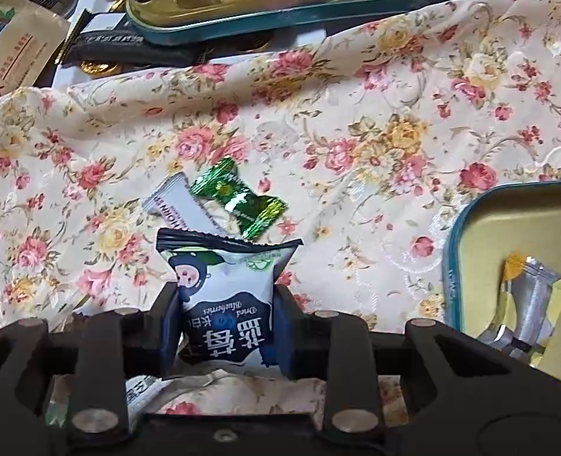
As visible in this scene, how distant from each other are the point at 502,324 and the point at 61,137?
0.321 meters

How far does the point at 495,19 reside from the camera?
27.1cm

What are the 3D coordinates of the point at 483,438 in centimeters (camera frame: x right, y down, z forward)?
(3.0, 3.0, 5.4)

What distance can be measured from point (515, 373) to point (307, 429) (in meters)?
0.039

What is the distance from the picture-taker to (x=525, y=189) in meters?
0.233

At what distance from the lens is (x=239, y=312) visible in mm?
130

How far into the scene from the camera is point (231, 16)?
0.891 ft

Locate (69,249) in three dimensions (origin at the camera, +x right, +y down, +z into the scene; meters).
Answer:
(-0.149, 0.018, 0.290)

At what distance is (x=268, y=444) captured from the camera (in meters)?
0.056

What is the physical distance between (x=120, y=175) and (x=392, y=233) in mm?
192

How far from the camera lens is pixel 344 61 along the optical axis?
0.276m

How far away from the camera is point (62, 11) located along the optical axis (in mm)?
364

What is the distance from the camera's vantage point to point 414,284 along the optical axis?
0.250m

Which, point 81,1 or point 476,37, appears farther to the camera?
point 81,1

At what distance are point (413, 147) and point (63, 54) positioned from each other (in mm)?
291

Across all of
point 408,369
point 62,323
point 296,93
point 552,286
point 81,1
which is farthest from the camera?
point 81,1

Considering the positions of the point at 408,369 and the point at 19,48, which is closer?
the point at 408,369

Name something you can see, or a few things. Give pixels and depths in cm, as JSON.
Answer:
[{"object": "cloth", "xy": [395, 105], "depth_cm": 28.7}, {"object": "blue-and-white dried blueberry packet", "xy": [226, 301], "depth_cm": 13.0}, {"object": "full tray", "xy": [312, 16], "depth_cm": 28.1}, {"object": "white candy", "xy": [166, 206], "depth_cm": 27.5}, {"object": "silver-and-yellow wrapped sweet", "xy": [525, 307], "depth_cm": 22.0}]
